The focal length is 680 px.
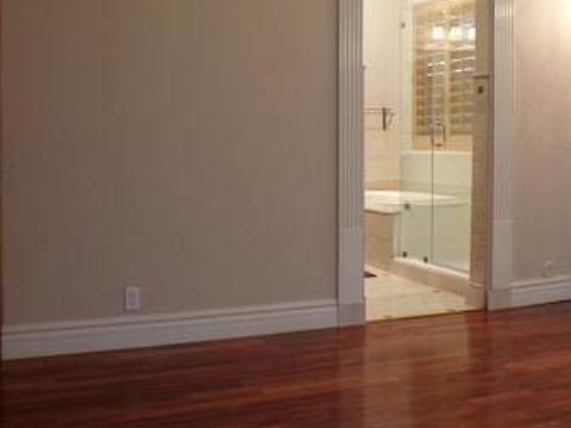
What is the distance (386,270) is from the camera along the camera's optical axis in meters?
6.01

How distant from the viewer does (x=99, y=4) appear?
346 centimetres

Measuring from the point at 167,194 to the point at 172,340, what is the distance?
2.61 feet

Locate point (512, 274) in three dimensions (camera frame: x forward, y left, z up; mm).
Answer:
(4648, -1546, -406)

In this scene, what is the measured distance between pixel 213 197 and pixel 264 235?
373mm

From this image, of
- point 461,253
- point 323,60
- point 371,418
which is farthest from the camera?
point 461,253

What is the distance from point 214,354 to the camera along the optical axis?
11.8 feet

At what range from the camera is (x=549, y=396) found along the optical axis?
303cm

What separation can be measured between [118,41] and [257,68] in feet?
2.56

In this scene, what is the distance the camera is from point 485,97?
4510 millimetres

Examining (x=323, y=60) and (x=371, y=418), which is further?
(x=323, y=60)

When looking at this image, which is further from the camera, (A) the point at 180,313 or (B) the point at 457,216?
(B) the point at 457,216

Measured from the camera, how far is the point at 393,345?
379 centimetres

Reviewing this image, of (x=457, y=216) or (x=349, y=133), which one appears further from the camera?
(x=457, y=216)

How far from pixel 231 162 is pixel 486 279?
196 centimetres

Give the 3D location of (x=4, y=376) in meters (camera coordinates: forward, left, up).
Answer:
(3.25, 1.32, -0.75)

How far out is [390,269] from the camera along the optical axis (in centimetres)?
598

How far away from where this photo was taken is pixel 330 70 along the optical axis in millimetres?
3972

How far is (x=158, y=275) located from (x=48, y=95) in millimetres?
1103

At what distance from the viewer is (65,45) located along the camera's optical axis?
3.42 m

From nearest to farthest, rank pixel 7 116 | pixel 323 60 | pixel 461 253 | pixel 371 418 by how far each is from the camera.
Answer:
1. pixel 371 418
2. pixel 7 116
3. pixel 323 60
4. pixel 461 253

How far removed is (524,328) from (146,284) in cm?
225

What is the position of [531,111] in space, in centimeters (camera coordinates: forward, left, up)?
(461, -169, 71)
